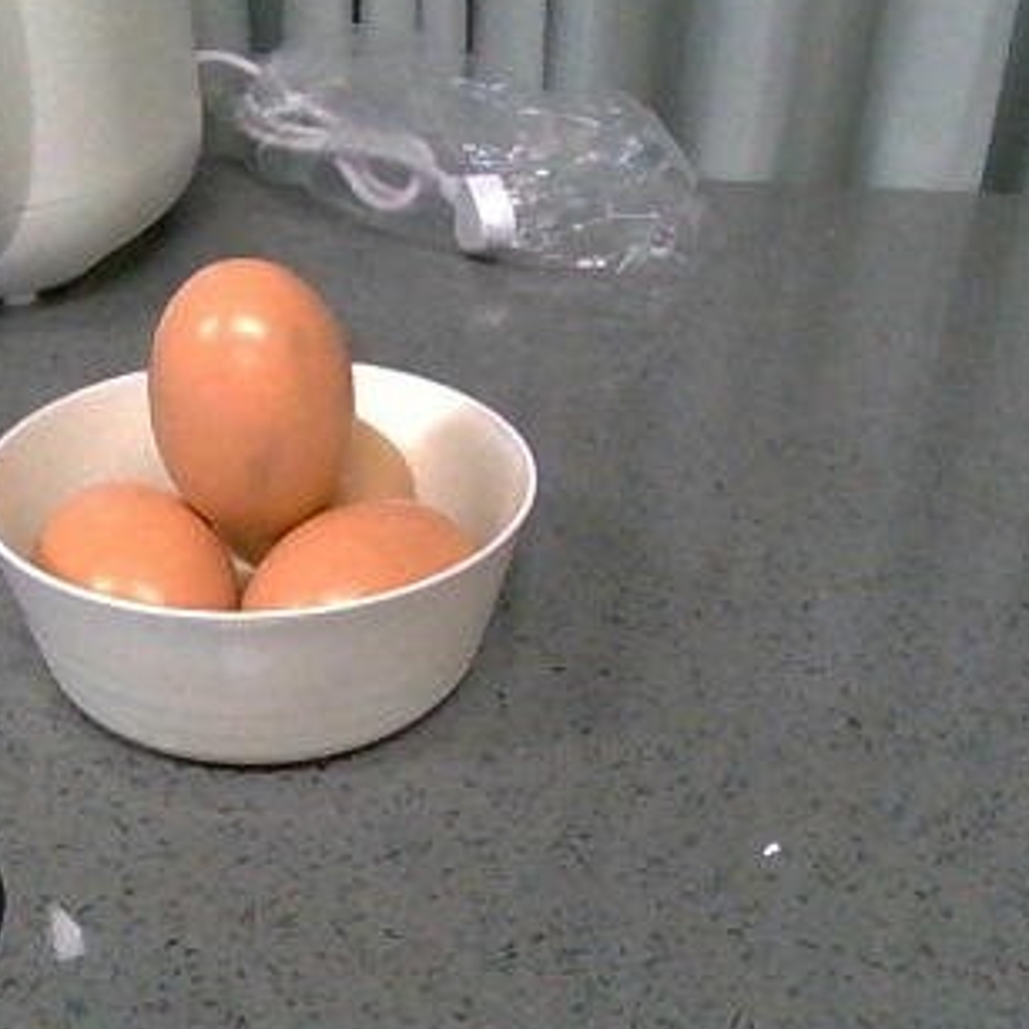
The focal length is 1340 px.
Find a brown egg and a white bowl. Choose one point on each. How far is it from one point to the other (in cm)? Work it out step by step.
Brown egg: pixel (125, 537), depth ≈ 27.2 cm
White bowl: pixel (306, 682), depth ≈ 25.2 cm
Gap in the image plane ≈ 4.7 cm
Depth gap = 27.2 - 25.2 = 2.0 cm
Straight-line distance = √(gap in the image plane² + depth gap²) = √(4.7² + 2.0²) = 5.1 cm
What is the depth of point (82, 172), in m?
0.464
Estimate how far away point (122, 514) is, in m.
0.277
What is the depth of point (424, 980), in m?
0.228
